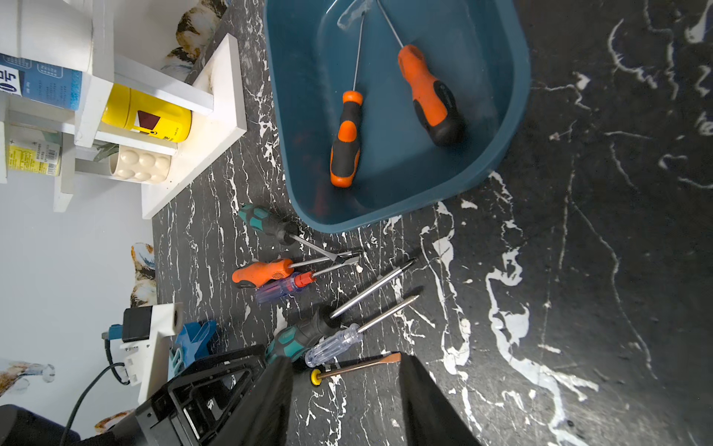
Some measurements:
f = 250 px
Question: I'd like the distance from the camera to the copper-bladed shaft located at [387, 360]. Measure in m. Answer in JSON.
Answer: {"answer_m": 0.217}

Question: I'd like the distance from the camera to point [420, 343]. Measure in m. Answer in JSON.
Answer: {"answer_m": 0.200}

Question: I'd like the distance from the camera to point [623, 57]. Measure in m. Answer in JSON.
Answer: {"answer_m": 0.136}

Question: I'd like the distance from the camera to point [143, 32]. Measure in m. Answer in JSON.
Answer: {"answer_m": 0.465}

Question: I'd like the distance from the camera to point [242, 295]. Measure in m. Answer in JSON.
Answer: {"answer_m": 0.365}

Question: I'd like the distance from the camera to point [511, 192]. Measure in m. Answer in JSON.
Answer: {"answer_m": 0.165}

